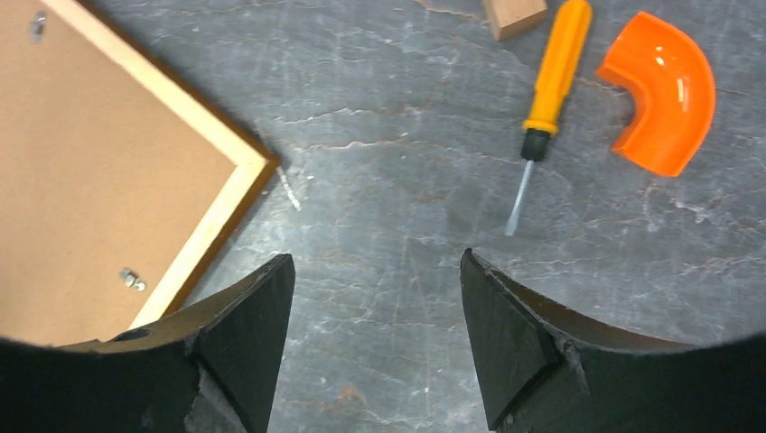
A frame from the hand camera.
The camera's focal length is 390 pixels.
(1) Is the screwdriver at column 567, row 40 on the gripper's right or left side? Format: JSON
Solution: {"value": "right"}
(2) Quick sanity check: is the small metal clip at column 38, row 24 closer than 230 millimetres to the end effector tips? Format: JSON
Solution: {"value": false}
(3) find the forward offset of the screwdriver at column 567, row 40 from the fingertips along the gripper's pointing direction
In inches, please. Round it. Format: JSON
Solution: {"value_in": 5}
